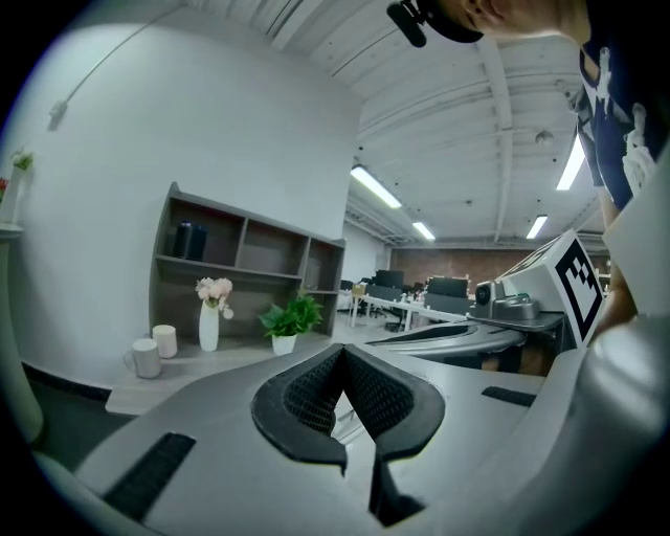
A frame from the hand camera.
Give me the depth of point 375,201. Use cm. 331.5 cm
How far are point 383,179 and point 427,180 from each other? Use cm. 75.2 cm
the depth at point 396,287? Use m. 2.814 m
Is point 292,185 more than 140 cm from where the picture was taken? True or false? false
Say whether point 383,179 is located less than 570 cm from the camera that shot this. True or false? true
